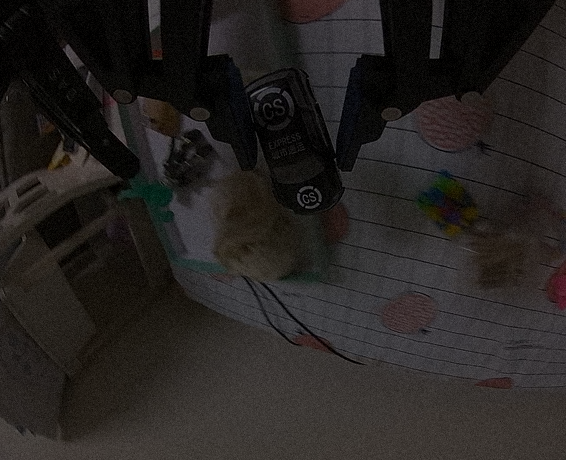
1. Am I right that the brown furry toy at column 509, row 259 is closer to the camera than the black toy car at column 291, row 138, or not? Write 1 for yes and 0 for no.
0
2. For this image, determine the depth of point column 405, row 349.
~28.6 cm
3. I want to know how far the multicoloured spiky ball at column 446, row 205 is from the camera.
~15.6 cm
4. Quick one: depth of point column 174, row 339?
~43.2 cm
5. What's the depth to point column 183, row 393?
~34.1 cm
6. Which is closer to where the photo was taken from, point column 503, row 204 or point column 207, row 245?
point column 503, row 204
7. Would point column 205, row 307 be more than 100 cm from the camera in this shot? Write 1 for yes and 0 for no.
0
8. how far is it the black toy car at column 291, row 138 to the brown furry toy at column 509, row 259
~18.8 cm
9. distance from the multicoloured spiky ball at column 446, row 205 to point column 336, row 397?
~31.8 cm
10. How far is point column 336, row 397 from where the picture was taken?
~32.9 cm
